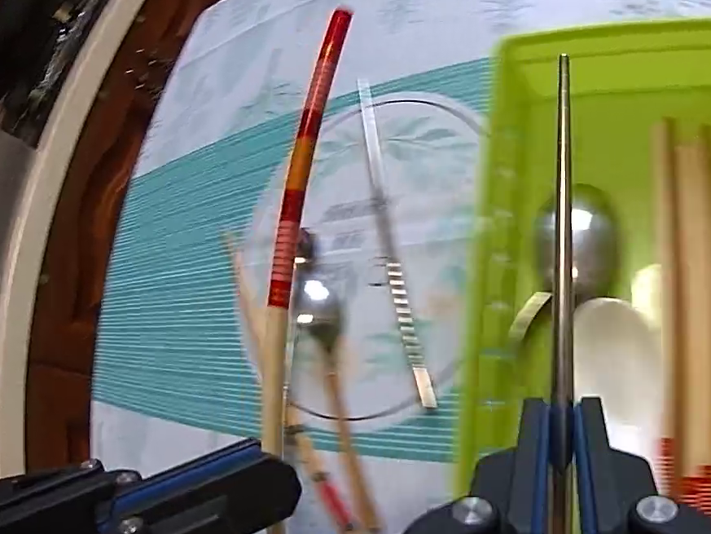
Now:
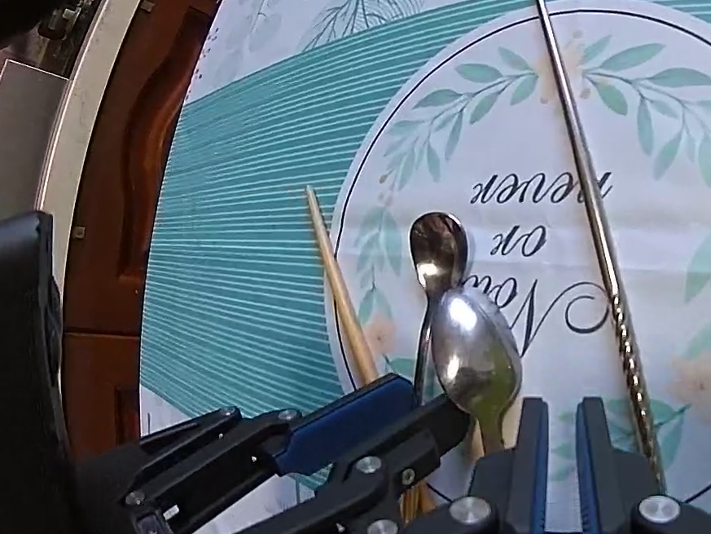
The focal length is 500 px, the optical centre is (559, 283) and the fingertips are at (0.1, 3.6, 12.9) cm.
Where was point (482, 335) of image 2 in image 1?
[326, 298]
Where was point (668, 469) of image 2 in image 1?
[424, 362]
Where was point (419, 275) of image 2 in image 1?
[291, 267]
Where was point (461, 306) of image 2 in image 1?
[314, 284]
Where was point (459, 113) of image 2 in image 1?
[317, 171]
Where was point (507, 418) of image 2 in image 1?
[339, 348]
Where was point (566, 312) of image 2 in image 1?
[370, 276]
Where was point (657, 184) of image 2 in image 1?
[418, 196]
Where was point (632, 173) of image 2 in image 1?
[407, 192]
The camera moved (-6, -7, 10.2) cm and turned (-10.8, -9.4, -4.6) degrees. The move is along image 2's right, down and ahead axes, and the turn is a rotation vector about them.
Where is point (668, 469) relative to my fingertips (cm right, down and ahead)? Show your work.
In image 1: (424, 362)
Lens distortion: large, but it has little effect on this depth
With the camera's turn undone = (424, 362) rotated by (10.8, 9.4, 4.6) degrees = (508, 259)
Disparity in y = 259 - 469 = -210 px
Pixels from centre = 259 - 283 = -24 px
Depth = (focal length · move down - pixels from centre · move ahead) / disparity = (500 · (-7) - (-24) · 10.2) / (-210) = (-3500 - (-244.8)) / (-210) = -3255.2 / (-210) = 15.5 cm
Right of the camera ≈ 3.6 cm
Down from the camera ≈ 6.2 cm
From the fingertips = (right, down, depth) - fingertips = (3.6, 6.2, 15.5) - (0.1, 3.6, 12.9) = (3.5, 2.6, 2.6) cm
Between the fingers? no
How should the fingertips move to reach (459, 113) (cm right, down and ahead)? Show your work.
In image 1: (317, 171)
Lens distortion: too large to triangulate
Depth ≈ 19.1 cm
Right of the camera ≈ -4.0 cm
Down from the camera ≈ -6.9 cm
From the fingertips = (right, down, depth) - fingertips = (-4.0, -6.9, 19.1) - (0.1, 3.6, 12.9) = (-4.1, -10.5, 6.2) cm
Between the fingers? no
